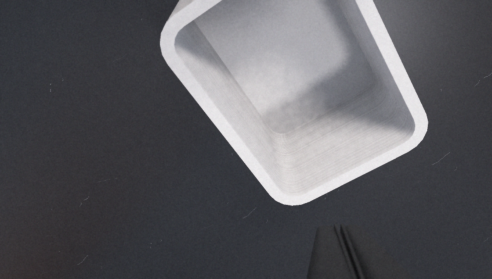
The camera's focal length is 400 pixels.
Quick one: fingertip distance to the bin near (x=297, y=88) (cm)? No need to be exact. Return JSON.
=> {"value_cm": 15}
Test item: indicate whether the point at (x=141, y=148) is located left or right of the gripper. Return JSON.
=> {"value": "left"}
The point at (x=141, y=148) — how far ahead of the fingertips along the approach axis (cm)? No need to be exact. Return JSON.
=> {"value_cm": 16}
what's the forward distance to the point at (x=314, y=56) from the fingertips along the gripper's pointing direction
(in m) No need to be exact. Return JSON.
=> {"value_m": 0.15}
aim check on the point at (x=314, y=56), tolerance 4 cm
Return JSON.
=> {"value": true}
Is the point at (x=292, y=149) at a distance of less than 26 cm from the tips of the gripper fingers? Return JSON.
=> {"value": true}
